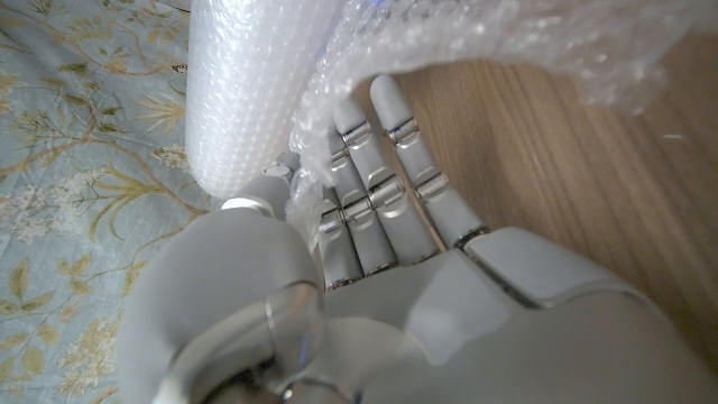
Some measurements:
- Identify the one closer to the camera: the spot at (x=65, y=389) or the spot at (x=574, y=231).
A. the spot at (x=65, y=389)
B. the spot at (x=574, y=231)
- B
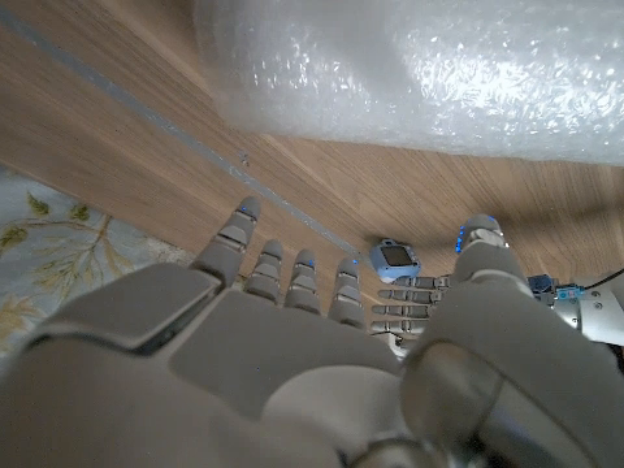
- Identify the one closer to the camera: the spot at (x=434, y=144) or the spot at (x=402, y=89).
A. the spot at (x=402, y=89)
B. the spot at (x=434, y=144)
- A
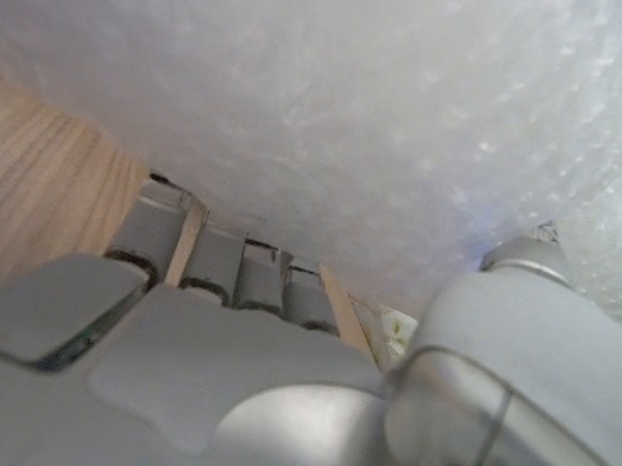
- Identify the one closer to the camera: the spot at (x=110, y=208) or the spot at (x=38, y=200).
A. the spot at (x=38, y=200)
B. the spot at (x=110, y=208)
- A
